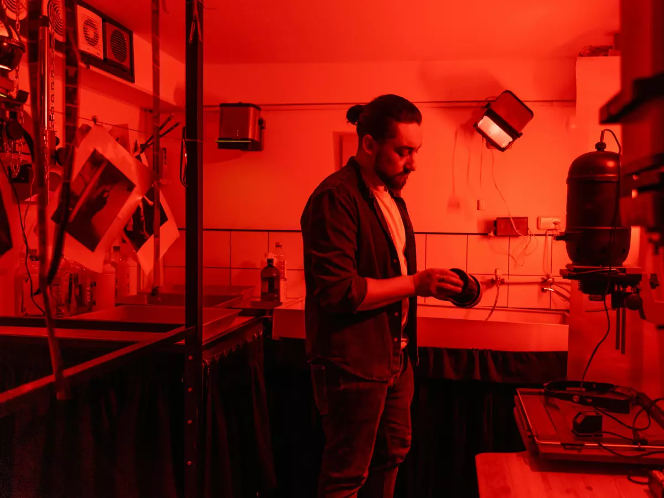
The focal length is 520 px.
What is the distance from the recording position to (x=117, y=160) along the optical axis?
785mm

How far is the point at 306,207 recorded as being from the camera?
1.43 m

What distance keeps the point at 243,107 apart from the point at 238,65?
0.34m

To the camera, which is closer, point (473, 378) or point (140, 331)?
point (140, 331)

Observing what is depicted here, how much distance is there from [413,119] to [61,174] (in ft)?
3.20

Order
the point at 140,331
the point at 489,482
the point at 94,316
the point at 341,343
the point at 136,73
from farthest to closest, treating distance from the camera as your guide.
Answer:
the point at 136,73 → the point at 94,316 → the point at 341,343 → the point at 140,331 → the point at 489,482

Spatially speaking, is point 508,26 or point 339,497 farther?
point 508,26

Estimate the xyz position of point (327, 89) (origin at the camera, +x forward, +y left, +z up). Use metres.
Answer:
(2.71, 0.02, 0.82)

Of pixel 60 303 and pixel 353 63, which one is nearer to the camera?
pixel 60 303

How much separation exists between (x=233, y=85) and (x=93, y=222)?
2209mm

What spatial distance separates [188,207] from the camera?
1.07 m

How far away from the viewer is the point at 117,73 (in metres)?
2.26

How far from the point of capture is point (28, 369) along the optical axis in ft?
4.93

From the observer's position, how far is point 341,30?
230 cm

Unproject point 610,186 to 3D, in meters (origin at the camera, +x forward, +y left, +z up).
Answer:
(1.06, -0.56, 0.13)

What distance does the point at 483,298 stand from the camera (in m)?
2.58

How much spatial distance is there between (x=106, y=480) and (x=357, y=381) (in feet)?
2.48

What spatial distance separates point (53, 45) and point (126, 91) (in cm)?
179

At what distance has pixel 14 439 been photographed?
1335 millimetres

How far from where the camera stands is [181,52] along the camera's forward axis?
2.67 m

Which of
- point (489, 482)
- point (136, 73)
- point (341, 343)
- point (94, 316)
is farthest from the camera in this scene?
point (136, 73)

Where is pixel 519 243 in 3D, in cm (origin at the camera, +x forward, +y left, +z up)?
(254, -91, 3)

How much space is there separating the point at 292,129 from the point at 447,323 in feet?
4.41
